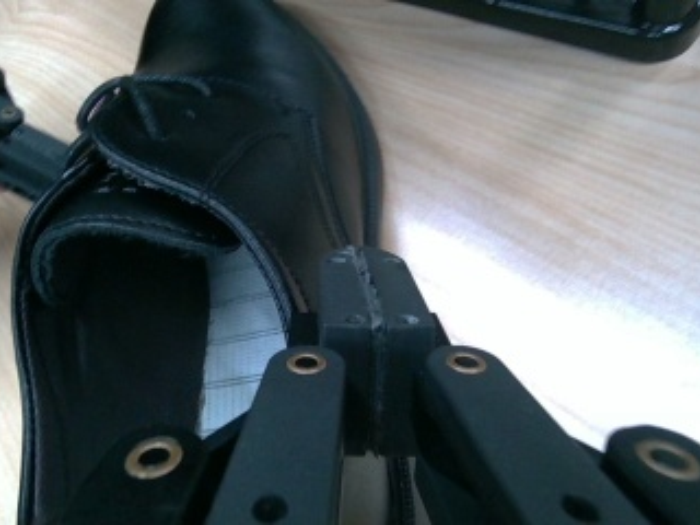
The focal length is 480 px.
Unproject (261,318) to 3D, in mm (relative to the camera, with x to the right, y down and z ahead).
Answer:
(-37, 23, 194)

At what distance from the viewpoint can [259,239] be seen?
0.361 feet

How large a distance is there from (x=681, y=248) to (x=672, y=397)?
46 mm

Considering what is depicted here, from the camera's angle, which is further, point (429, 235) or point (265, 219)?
point (429, 235)

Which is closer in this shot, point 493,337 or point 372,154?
point 493,337

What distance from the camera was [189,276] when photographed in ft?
0.664

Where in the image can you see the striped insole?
(239, 329)

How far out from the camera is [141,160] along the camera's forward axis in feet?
0.395

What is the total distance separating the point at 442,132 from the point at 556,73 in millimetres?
48

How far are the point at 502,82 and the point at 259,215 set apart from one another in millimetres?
132

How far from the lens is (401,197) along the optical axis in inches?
7.66

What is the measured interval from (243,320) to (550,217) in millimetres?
124

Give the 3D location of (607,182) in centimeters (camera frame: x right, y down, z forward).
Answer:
(8.8, -2.8, 17.0)

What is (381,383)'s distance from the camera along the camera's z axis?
3.26 inches

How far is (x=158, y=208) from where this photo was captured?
0.125 meters

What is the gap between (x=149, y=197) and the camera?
0.128 metres

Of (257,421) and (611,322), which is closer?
(257,421)

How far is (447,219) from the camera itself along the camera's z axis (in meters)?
0.185
